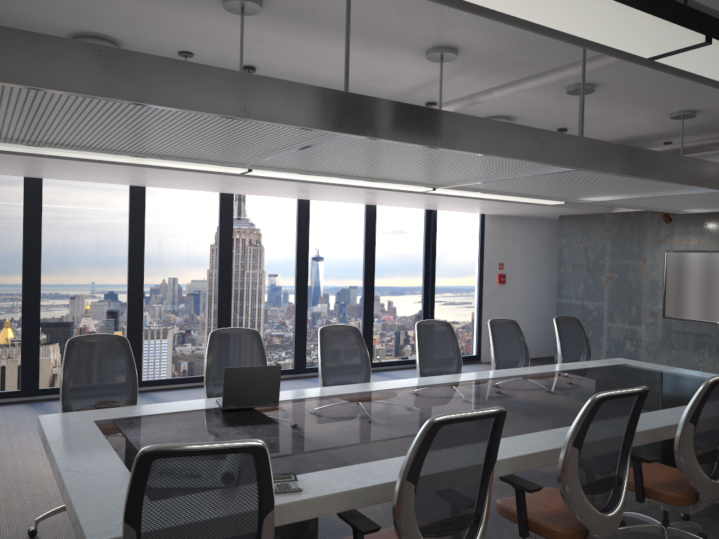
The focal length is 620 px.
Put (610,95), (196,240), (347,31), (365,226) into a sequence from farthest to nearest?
1. (365,226)
2. (196,240)
3. (610,95)
4. (347,31)

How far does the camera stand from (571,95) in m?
5.81

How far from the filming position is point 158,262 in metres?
7.89

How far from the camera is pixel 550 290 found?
456 inches

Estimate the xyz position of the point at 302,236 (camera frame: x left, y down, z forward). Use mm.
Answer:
(820, -478, 8927)

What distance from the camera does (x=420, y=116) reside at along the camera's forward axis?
305cm

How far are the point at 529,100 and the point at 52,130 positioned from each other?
4616 mm

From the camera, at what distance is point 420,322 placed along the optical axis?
585 cm

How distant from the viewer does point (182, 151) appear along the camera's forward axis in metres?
3.56

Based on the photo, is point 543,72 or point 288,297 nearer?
point 543,72

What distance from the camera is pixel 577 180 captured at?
4314mm

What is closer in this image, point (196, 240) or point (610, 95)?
point (610, 95)

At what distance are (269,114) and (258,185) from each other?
458 centimetres

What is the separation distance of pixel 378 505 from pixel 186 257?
4758mm

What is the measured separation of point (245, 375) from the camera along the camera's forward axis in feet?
12.9

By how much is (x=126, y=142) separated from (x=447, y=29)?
2359 mm

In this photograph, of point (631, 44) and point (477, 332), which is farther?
point (477, 332)

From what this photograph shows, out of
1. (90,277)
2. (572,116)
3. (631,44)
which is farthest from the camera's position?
(90,277)

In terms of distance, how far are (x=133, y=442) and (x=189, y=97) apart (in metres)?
1.82

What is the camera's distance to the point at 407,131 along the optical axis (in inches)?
119

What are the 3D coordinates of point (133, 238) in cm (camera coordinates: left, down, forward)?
(280, -39, 770)

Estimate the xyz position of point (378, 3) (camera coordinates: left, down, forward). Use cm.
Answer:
(-12, -169, 394)

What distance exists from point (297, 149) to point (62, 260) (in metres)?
5.14
